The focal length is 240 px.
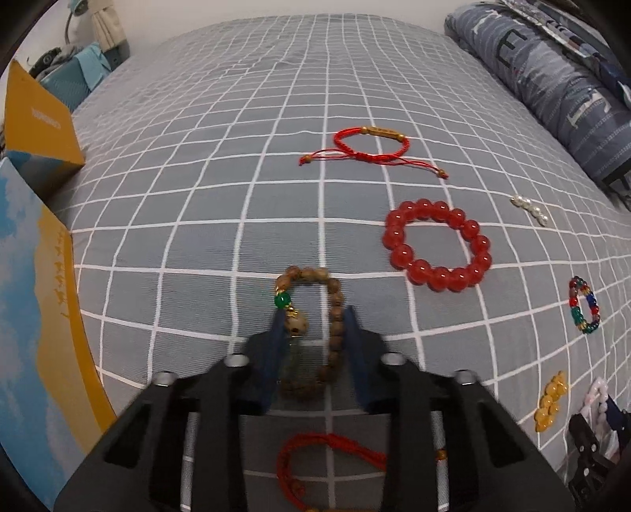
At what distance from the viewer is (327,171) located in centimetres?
17.2

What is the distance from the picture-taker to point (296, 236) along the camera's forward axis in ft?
0.465

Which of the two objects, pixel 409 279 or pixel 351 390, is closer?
pixel 351 390

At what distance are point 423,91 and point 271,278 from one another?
398 millimetres

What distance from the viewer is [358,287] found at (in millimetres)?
127

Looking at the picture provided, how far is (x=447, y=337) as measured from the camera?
11.2cm

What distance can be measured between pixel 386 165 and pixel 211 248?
14.4cm

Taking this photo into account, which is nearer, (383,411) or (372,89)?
(383,411)

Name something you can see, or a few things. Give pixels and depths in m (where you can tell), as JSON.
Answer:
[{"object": "red bead bracelet", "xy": [394, 232]}, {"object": "grey checked bedsheet", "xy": [197, 197], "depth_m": 0.160}, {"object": "brown wooden bead bracelet", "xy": [335, 315]}]

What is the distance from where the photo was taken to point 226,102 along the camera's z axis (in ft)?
0.845

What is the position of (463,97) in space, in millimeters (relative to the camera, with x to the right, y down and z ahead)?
(280, -303, 314)

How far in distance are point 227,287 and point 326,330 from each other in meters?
0.057

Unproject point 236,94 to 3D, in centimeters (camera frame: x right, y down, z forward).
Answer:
(-10.8, -23.0, 27.0)

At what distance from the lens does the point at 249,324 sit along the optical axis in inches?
4.59

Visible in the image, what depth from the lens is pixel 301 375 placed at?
4.15 inches

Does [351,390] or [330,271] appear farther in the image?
[330,271]

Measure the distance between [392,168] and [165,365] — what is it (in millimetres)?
206

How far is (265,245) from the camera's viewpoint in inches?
5.45
